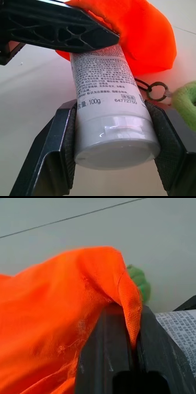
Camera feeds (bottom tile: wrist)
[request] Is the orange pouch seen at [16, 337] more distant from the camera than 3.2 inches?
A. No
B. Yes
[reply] B.
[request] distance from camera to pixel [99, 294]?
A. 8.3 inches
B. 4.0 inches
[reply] B.
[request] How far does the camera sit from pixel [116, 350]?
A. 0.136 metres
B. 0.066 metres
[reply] B.
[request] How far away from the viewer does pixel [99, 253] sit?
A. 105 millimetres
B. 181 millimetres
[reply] A.
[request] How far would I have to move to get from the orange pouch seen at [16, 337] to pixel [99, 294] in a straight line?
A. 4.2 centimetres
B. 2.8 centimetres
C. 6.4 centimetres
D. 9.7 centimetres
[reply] A.
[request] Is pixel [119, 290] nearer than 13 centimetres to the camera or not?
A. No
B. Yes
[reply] B.
